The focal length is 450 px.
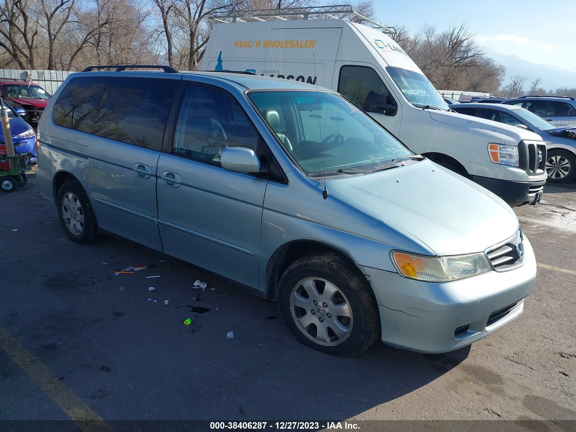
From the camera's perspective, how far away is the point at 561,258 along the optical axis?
5.61 meters

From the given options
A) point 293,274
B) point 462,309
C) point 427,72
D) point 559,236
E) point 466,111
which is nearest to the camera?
point 462,309

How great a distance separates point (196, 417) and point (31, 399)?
103cm

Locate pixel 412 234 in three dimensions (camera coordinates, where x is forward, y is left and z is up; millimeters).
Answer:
(2832, -784, -116)

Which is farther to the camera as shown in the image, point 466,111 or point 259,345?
point 466,111

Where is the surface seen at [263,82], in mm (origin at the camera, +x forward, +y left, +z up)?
(4070, 226, 1210)

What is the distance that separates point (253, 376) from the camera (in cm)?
303

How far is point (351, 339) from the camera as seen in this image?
3.09 m

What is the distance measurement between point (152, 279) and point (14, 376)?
1.64 m

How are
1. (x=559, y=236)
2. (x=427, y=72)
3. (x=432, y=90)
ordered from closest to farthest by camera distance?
(x=559, y=236), (x=432, y=90), (x=427, y=72)

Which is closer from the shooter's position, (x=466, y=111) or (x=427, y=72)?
(x=466, y=111)

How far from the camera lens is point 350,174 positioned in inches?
134

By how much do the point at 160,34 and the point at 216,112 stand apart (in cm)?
2859

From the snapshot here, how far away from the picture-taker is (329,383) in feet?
9.77

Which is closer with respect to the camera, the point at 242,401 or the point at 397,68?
the point at 242,401

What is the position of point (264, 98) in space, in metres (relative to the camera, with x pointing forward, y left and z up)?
(3.76, 0.20, 0.99)

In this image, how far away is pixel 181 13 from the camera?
27.8 meters

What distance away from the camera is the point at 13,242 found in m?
5.29

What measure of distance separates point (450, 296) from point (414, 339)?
1.24 ft

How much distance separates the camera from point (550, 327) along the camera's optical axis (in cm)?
386

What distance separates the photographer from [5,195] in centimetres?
746

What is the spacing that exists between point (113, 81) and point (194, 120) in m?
1.38

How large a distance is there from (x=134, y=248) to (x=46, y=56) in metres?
37.6
